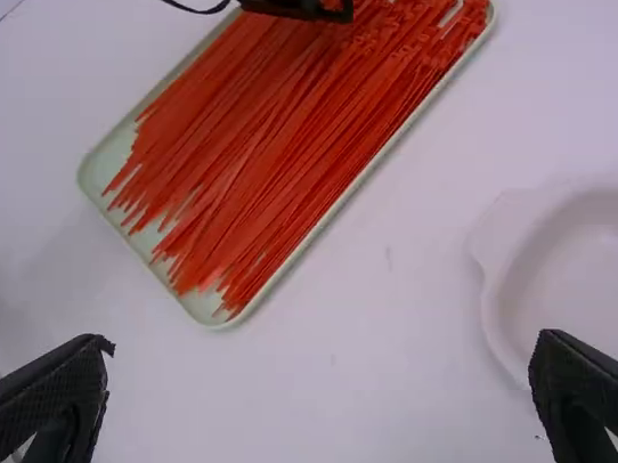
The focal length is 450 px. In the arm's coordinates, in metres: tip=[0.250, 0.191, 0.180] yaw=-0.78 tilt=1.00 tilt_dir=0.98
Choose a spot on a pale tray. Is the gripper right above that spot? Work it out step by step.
Pale tray: pixel (98, 159)
Spot straight below the gripper: (425, 417)
Gap right in the picture ≈ -0.299 m
Gap up in the picture ≈ 0.244 m
Picture right, in the arm's axes = (cos(yaw), sin(yaw)) = (cos(-0.78), sin(-0.78)) = (0.711, -0.703)
Picture up, in the arm's axes = (-sin(yaw), cos(yaw)) = (0.703, 0.711)
Move = gap right × picture right + gap up × picture up = -0.299 × (0.711, -0.703) + 0.244 × (0.703, 0.711) = (-0.041, 0.384) m
New position = tip + move = (0.250, 0.191) + (-0.041, 0.384) = (0.209, 0.575) m
Distance to move = √((-0.041)² + 0.384²) = 0.386 m
Lined up (within 0.02 m)? 0.386 ≥ 0.02, so no
